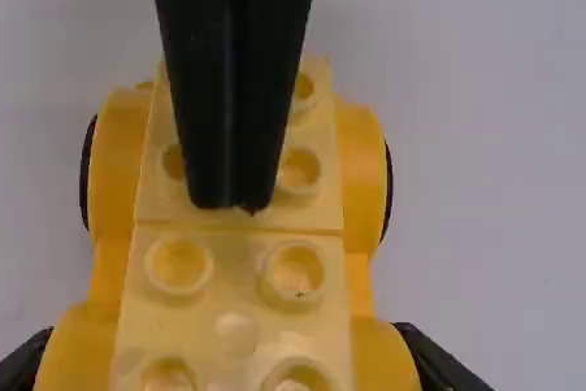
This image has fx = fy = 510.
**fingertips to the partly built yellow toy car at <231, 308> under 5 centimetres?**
Yes

